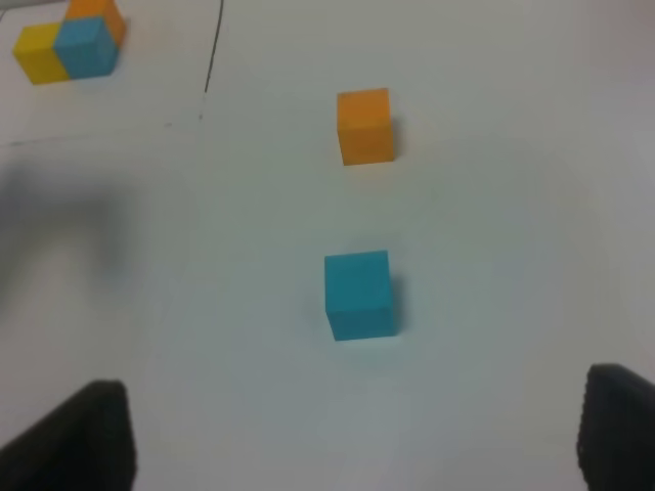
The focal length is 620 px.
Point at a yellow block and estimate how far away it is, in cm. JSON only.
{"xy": [35, 53], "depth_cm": 58.0}
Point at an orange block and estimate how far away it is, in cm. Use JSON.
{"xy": [364, 130], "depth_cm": 46.1}
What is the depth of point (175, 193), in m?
0.502
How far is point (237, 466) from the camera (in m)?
0.358
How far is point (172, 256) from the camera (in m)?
0.462
